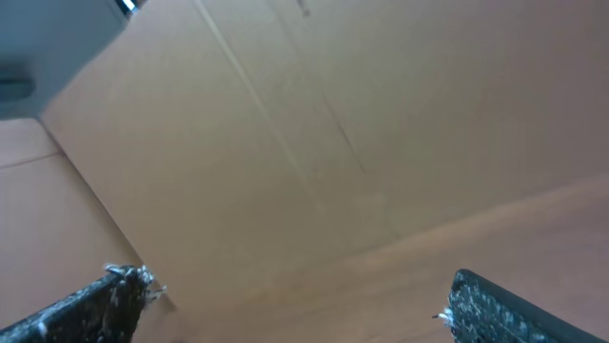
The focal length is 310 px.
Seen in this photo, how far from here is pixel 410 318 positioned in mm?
467

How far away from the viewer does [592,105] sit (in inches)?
20.28

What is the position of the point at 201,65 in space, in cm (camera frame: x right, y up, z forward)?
(-22.7, 23.7, 69.7)

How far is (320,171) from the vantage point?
714mm

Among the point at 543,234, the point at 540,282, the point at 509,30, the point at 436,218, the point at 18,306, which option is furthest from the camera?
the point at 18,306

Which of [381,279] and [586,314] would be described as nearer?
[586,314]

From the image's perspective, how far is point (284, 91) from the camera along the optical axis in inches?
26.27

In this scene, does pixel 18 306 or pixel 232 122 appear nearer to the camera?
pixel 232 122

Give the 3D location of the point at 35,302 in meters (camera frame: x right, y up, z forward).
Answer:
(-0.713, -0.355, 0.821)

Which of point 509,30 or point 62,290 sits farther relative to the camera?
point 62,290

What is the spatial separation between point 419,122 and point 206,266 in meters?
0.727

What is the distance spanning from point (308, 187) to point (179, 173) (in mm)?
364

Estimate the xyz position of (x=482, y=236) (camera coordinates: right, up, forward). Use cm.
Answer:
(31.8, -11.7, 53.8)

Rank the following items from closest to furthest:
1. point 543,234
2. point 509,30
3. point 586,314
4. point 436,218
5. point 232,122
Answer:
1. point 586,314
2. point 543,234
3. point 509,30
4. point 436,218
5. point 232,122

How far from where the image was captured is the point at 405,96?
60.0 cm

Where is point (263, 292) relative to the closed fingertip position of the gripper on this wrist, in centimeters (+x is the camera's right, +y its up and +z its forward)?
(-10.0, -28.3, 70.9)

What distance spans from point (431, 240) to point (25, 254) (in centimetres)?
102.6

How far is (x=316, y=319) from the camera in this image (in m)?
0.589

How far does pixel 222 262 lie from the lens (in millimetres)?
912

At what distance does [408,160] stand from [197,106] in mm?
503

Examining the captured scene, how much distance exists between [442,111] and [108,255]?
1.055m

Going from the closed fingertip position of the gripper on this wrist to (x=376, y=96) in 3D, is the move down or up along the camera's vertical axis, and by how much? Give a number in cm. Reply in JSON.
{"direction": "up", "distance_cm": 18.1}

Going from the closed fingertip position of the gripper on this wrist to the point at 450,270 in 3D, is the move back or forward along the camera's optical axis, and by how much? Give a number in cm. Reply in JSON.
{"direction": "forward", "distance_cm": 41.5}

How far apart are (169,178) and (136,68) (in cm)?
29.4

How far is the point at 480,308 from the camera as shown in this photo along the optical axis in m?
0.079

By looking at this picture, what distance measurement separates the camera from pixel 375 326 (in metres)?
0.492

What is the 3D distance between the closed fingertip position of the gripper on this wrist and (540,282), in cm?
45.6
